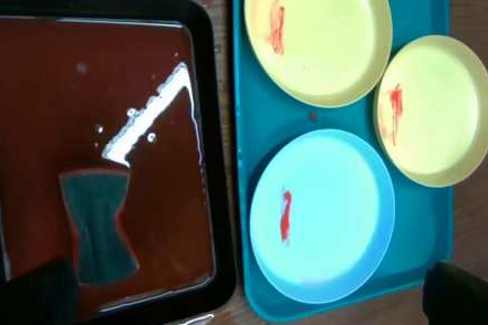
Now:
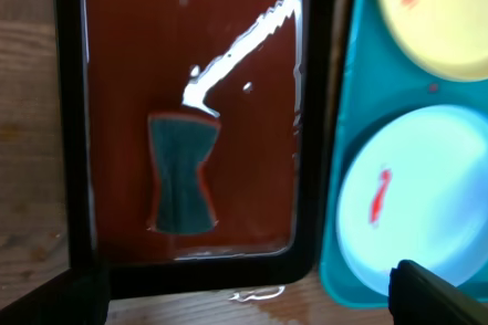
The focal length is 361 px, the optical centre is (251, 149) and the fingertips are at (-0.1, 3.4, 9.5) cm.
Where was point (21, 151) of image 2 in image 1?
out of view
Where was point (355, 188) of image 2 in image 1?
[263, 212]
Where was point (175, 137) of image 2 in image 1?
[88, 191]
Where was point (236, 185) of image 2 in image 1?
[153, 226]
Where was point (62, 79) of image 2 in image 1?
out of view
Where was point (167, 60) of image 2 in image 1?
[72, 121]
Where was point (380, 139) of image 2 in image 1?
[275, 164]
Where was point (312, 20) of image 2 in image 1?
[198, 73]
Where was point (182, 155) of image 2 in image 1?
[97, 206]
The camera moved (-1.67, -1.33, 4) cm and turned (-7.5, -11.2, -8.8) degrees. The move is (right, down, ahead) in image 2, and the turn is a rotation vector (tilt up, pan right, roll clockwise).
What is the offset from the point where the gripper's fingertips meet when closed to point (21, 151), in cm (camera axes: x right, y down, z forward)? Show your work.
In image 1: out of view, so can't triangulate
Depth ≈ 26.8 cm
Right of the camera ≈ -17.3 cm
Down from the camera ≈ 0.2 cm
From the fingertips = (right, down, depth) - fingertips = (-17.3, 0.2, 26.8) - (-0.1, 3.4, 9.5) = (-17.2, -3.2, 17.3) cm
Between the fingers? no
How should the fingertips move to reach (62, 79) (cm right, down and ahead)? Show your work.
In image 1: out of view, so can't triangulate
Depth ≈ 26.2 cm
Right of the camera ≈ -13.9 cm
Down from the camera ≈ -5.1 cm
From the fingertips = (right, down, depth) - fingertips = (-13.9, -5.1, 26.2) - (-0.1, 3.4, 9.5) = (-13.8, -8.5, 16.7) cm
Between the fingers? no
